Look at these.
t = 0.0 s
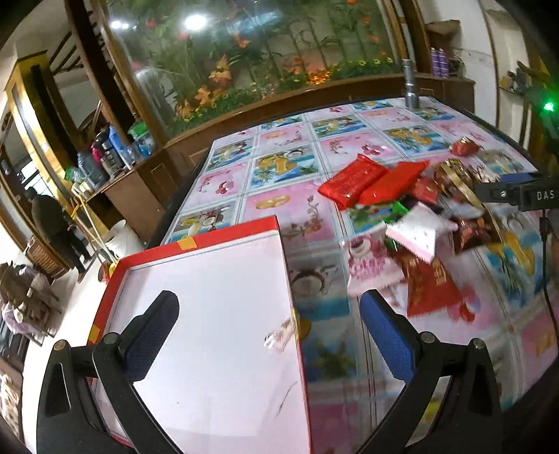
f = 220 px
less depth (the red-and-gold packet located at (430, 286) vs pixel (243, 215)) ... red-and-gold packet located at (430, 286)
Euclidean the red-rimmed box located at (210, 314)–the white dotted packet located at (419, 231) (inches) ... 8.6
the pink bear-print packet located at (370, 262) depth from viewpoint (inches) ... 6.8
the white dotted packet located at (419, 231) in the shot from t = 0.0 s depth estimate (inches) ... 6.2
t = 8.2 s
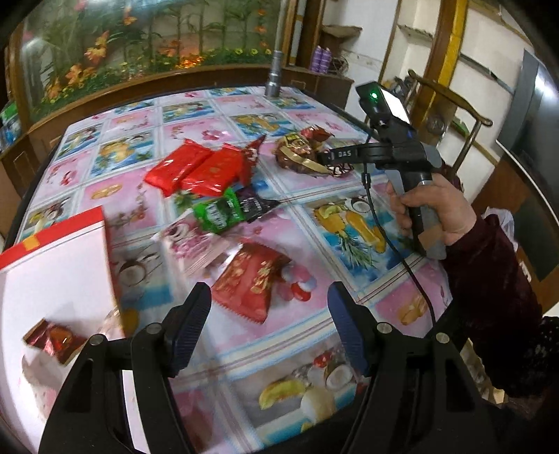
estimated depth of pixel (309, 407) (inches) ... 4.7
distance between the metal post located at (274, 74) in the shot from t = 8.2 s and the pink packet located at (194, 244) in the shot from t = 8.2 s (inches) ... 22.8
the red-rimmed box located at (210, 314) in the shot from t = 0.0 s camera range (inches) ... 8.1
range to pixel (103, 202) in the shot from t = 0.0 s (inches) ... 62.4
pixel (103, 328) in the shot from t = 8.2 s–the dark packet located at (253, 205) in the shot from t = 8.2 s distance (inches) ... 7.4
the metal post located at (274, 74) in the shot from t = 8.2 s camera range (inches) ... 20.3
